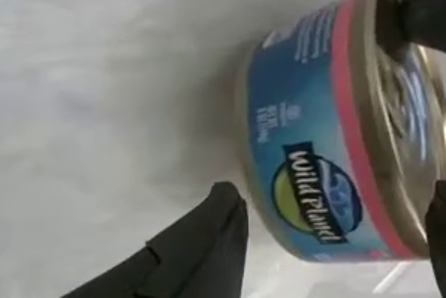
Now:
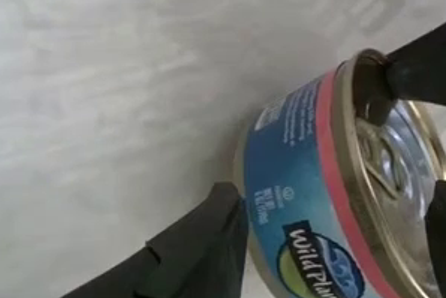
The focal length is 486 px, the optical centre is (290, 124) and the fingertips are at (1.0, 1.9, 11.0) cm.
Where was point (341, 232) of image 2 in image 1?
[346, 157]
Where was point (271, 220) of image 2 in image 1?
[272, 139]
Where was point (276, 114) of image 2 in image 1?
[287, 33]
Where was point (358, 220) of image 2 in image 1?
[367, 147]
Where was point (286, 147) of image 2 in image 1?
[297, 64]
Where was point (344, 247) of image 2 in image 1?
[347, 173]
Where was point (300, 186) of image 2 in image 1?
[308, 105]
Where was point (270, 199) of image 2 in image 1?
[273, 117]
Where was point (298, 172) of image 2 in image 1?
[308, 91]
